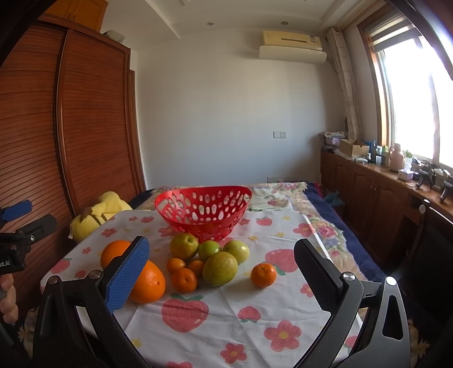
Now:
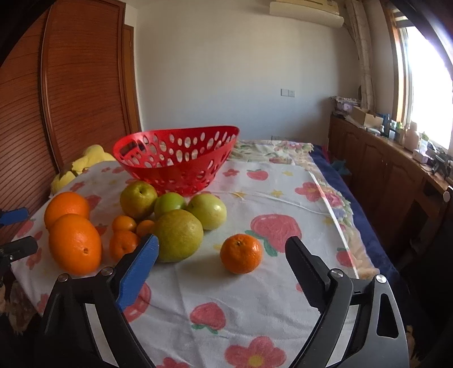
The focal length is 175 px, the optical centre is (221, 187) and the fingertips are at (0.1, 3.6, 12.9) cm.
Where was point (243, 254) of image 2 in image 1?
[266, 273]
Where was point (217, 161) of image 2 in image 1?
[239, 217]
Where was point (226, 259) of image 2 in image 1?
[255, 278]
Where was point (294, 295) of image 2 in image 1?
[299, 295]
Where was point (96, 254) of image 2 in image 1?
[163, 285]
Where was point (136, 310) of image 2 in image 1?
[199, 319]
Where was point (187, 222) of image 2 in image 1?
[229, 259]
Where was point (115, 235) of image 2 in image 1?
[176, 271]
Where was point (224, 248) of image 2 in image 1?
[253, 272]
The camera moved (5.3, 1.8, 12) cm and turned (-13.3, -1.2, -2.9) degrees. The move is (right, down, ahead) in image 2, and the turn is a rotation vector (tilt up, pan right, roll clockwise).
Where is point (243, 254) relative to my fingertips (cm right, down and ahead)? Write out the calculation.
Same point in image 1: (266, 273)
Lens distortion: too large to triangulate
Depth ≈ 16.5 cm
Right of the camera ≈ 2.2 cm
Down from the camera ≈ 6.7 cm
From the fingertips = (right, down, depth) − fingertips = (2.2, 6.7, 16.5) − (0.1, 3.6, 12.9) = (2.1, 3.1, 3.6) cm
Would closing now pinch that exact spot? no
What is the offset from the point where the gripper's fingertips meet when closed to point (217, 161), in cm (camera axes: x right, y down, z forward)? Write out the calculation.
Same point in image 1: (239, 217)
Lens distortion: small
Corrected for the turn = (239, 217) rotated by (13.3, 1.2, 2.9) degrees = (242, 177)
Disparity in x = 242 − 217 = 25 px
Pixels from centre = 242 − 221 = 21 px
Depth = (focal length × move right − pixels from centre × move ahead) / disparity = (175 × 5.3 − 21 × 12) / 25 = (927.5 − 252) / 25 = 675.5 / 25 = 27.0 cm
Right of the camera = (x − centre x) × depth / focal length = (217 − 221) × 27.0 / 175 = -0.6 cm
Down from the camera = (y − centre y) × depth / focal length = (161 − 187) × 27.0 / 175 = -4.0 cm
From the fingertips = (right, down, depth) − fingertips = (-0.6, -4.0, 27.0) − (0.1, 3.6, 12.9) = (-0.7, -7.6, 14.1) cm
Would closing now pinch that exact spot? no
